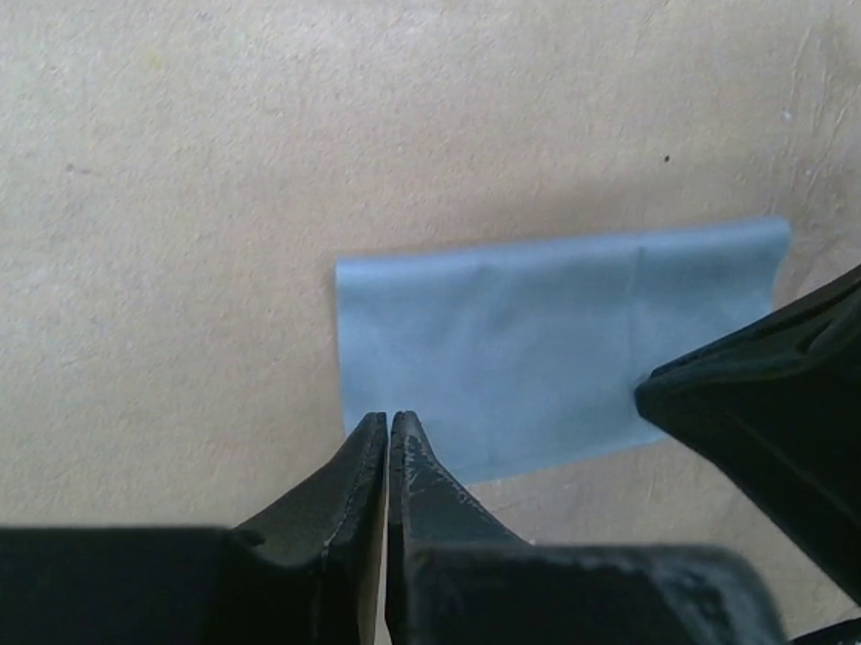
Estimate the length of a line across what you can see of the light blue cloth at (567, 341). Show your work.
Real size ≈ 6.6 cm
Edges: (558, 240), (579, 458)
Size in pixels = √((579 - 558)² + (458 - 240)²) = 219 px
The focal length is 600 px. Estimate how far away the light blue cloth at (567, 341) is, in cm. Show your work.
Depth = focal length × real size / size in pixels = 600 × 6.6 / 219 = 18.1 cm
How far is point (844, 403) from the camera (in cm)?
11.4
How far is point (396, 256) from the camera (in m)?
0.165
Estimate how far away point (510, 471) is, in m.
0.177
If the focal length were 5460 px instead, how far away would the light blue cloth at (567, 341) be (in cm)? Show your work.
Depth = focal length × real size / size in pixels = 5460 × 6.6 / 219 = 164.5 cm
